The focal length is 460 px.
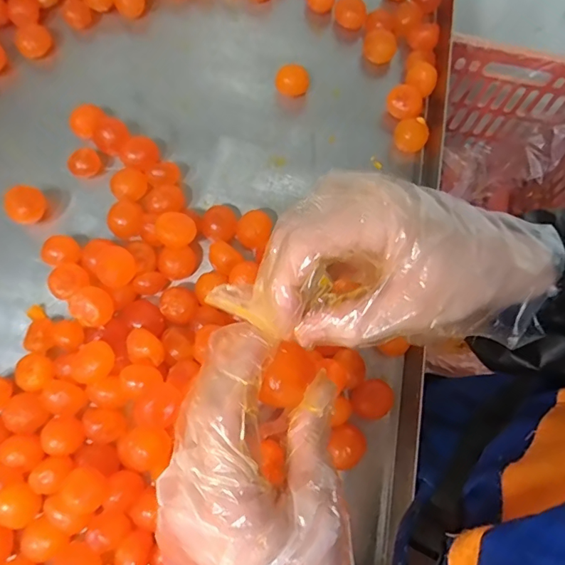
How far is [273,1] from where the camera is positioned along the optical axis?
1.660 ft

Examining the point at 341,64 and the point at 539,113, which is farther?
the point at 539,113

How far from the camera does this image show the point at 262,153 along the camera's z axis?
443 mm

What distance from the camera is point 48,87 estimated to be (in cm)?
45.7

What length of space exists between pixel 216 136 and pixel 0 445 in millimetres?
319

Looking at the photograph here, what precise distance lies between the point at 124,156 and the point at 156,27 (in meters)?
0.165

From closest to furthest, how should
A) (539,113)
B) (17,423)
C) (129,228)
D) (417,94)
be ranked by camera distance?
(17,423), (129,228), (417,94), (539,113)

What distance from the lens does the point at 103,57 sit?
1.533ft

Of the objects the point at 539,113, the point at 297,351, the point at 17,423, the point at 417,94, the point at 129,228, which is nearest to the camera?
the point at 297,351

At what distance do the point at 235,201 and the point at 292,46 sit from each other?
18.5 cm

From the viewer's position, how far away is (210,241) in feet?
1.353

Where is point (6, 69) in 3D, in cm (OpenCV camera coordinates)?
(-27.6, -21.3, 46.2)

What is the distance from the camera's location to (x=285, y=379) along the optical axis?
20.7cm

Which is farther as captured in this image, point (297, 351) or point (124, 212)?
point (124, 212)

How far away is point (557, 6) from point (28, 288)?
2.794 feet

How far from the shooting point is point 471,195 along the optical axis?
0.805 metres

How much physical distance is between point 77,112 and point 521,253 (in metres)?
0.407

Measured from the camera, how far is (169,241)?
0.376 meters

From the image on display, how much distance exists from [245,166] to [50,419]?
27.2 centimetres

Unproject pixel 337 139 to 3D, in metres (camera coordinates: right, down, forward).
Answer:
(0.053, -0.139, 0.449)

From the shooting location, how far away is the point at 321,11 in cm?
48.6

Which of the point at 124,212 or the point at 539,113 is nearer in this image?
the point at 124,212

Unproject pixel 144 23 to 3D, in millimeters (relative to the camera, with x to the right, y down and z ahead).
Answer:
(-145, -272, 486)
